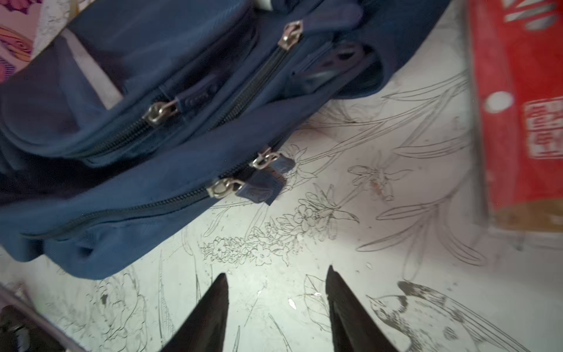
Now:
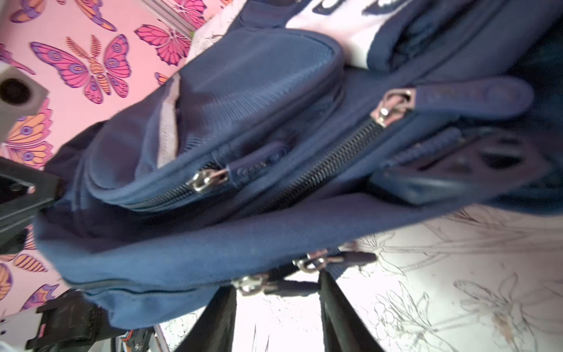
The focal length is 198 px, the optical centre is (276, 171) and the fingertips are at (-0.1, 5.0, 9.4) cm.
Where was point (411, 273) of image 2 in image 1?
[320, 174]
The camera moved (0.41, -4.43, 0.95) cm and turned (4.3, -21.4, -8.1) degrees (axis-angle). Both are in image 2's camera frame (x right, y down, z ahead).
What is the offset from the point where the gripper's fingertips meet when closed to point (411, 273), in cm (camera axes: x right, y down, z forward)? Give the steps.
In image 1: (320, 174)
Lens distortion: small, but non-square pixels can throw off triangulation
Depth ≈ 14.5 cm
Right of the camera ≈ 9.9 cm
Down from the camera ≈ 7.0 cm
Offset = (right, down, depth) − fingertips = (9.9, 7.0, 14.5) − (-0.1, 5.0, 9.4) = (10.0, 2.0, 5.1) cm
Would closing now pinch that exact spot? no
